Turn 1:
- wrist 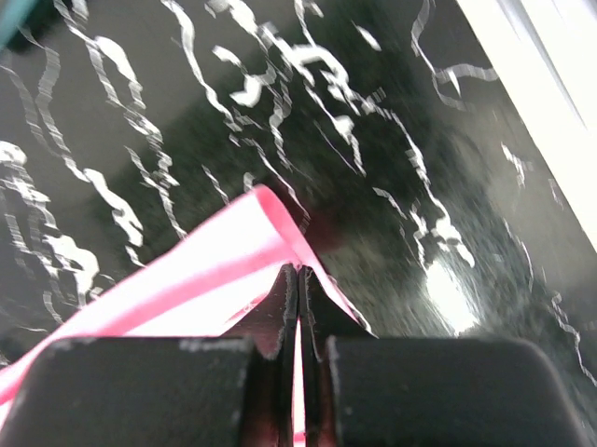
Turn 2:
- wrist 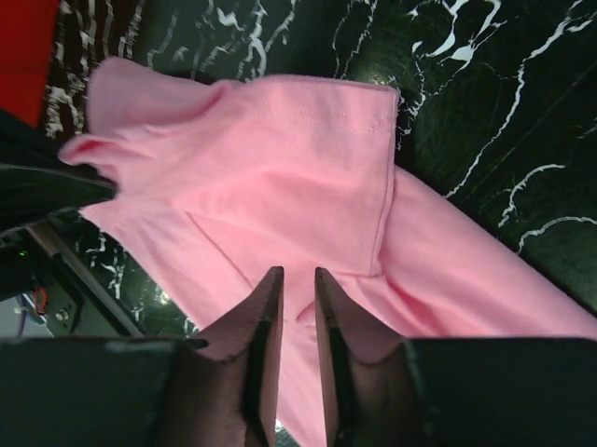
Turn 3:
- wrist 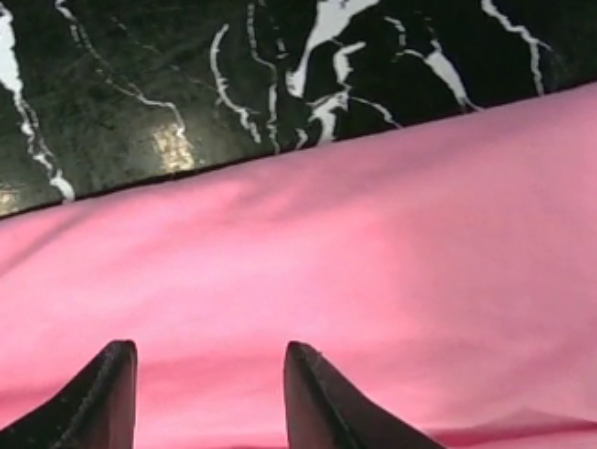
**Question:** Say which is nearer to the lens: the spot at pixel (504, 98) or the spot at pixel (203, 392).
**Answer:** Depth-wise, of the spot at pixel (504, 98) and the spot at pixel (203, 392), the nearer is the spot at pixel (504, 98).

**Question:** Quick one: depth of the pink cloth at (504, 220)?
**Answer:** The z-distance from the camera to the pink cloth at (504, 220) is 237 millimeters.

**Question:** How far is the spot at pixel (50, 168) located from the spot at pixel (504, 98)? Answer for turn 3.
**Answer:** Measured point to point, the spot at pixel (50, 168) and the spot at pixel (504, 98) are 164 millimeters apart.

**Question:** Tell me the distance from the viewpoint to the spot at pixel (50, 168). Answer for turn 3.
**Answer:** The spot at pixel (50, 168) lies at roughly 270 millimeters from the camera.

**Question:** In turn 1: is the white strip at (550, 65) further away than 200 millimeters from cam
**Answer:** nope

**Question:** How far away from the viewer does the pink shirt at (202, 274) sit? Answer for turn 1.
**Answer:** The scene depth at the pink shirt at (202, 274) is 206 millimeters.

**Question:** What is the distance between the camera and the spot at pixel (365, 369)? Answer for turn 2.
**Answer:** The range from the camera to the spot at pixel (365, 369) is 44 millimeters.

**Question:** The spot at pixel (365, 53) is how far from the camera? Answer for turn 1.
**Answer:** The distance between the lens and the spot at pixel (365, 53) is 164 millimeters.

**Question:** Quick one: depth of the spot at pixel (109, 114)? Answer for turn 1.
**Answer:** The camera sees the spot at pixel (109, 114) at a depth of 203 millimeters.

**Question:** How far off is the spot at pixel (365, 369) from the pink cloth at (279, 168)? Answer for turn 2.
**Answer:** distance from the pink cloth at (279, 168) to the spot at pixel (365, 369) is roughly 189 millimeters

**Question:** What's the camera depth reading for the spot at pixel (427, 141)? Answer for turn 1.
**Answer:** The spot at pixel (427, 141) lies at roughly 167 millimeters from the camera.

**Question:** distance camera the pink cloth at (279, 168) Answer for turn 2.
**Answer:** The distance between the lens and the pink cloth at (279, 168) is 224 millimeters.

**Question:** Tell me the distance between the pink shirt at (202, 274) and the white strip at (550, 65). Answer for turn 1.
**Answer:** Going straight from the pink shirt at (202, 274) to the white strip at (550, 65) covers 193 millimeters.

